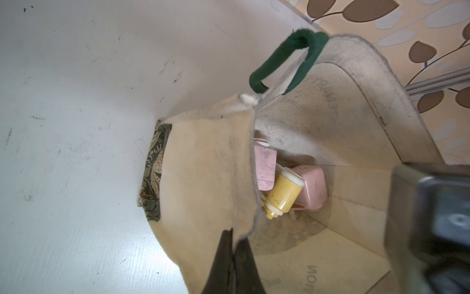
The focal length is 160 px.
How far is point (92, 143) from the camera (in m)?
0.232
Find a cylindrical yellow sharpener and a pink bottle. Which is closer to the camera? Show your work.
Cylindrical yellow sharpener: pixel (289, 183), depth ~ 27.7 cm
Pink bottle: pixel (312, 197), depth ~ 31.4 cm
Depths: 27.7 < 31.4
Closer to the camera: cylindrical yellow sharpener
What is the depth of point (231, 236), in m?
0.087
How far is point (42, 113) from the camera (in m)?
0.213
